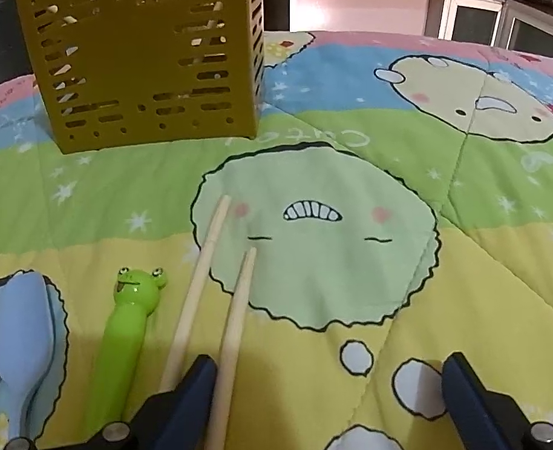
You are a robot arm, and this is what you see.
From this vantage point, how far off is the surface at [295, 120] (inches)?
9.3 inches

distance from camera to the green frog-headed utensil located at [124, 338] (inches)?
4.9 inches

How far is the light blue spoon located at [22, 332] from where the picture was taken (inches)?
4.9 inches

I'd like the distance from the camera to the cartoon-print quilt located at [509, 235]. Use inches.
6.0 inches

Depth check: which is nearer the camera, the surface at [16, 190] or the surface at [66, 308]?
the surface at [66, 308]

Camera distance of the surface at [120, 15] (inches)?
7.0 inches

